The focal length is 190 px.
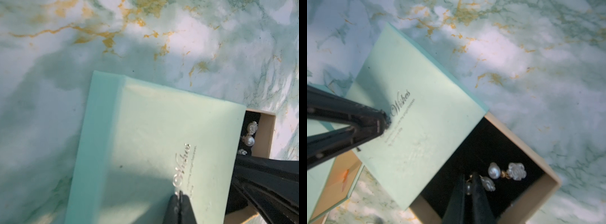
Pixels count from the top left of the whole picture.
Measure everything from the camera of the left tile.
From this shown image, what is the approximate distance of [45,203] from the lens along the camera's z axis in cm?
9.8

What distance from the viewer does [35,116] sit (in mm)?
90

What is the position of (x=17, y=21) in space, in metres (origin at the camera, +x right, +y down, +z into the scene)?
(-0.052, -0.034, 0.081)

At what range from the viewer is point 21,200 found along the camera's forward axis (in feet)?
0.304

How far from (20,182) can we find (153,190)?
5.8 cm

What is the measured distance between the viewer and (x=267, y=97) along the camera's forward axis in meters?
0.213

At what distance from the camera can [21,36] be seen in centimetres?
8.3

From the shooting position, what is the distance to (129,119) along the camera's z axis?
3.05 inches

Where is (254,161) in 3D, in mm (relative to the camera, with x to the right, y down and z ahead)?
(80, 35, 136)

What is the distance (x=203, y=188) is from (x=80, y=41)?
0.101m

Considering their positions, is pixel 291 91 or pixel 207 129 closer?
pixel 207 129

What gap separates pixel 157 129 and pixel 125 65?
0.044 meters

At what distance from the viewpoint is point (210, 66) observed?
0.485 ft

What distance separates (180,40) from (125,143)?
8.2cm

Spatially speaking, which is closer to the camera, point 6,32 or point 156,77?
point 6,32

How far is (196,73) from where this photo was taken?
14.1cm

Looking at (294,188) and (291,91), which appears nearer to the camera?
(294,188)
